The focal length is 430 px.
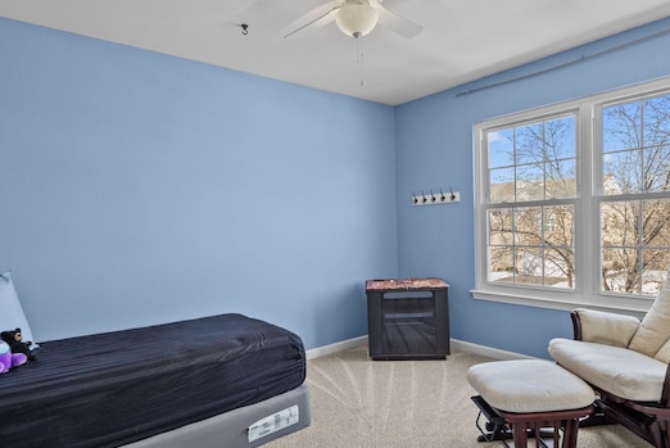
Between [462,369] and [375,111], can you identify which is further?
[375,111]

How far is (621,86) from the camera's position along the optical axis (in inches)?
114

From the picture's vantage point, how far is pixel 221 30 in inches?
108

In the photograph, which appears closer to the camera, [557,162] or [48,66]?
[48,66]

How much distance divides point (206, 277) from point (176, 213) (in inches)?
21.1

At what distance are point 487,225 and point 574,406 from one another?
211cm

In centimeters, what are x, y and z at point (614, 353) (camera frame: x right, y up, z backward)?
(157, -73, -235)

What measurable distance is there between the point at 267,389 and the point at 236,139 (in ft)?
6.44

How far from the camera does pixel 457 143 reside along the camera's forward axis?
3.99 metres

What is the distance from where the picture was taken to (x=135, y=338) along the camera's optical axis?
263 cm

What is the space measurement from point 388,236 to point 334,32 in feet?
7.60

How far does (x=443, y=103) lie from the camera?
161 inches

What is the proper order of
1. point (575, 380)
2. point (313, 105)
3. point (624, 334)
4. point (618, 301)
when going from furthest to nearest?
point (313, 105) > point (618, 301) > point (624, 334) > point (575, 380)

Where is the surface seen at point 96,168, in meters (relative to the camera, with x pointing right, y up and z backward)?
(-1.56, 0.36, -2.85)

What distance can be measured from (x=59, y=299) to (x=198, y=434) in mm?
1277

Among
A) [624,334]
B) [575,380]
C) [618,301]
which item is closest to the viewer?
[575,380]

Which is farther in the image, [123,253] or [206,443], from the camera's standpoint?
[123,253]

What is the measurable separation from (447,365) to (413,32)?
262 centimetres

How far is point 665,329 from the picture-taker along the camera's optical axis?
2.40 metres

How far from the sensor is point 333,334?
13.4ft

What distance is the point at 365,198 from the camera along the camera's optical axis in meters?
4.35

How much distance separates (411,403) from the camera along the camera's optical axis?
285 centimetres

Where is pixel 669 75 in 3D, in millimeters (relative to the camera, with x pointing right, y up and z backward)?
(2150, 957, -2667)
